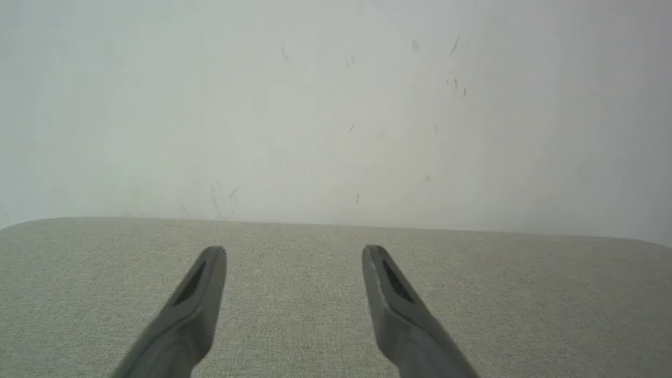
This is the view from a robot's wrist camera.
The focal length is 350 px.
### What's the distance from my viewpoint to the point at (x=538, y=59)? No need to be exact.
Roughly 597 mm.

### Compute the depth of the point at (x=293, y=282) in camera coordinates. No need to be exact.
Roughly 348 mm.

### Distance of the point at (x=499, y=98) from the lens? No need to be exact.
Roughly 613 mm.

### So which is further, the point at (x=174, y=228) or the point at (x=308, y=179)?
The point at (x=308, y=179).

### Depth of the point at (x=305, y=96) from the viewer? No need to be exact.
Roughly 563 mm.

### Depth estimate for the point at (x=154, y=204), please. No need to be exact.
Roughly 596 mm.

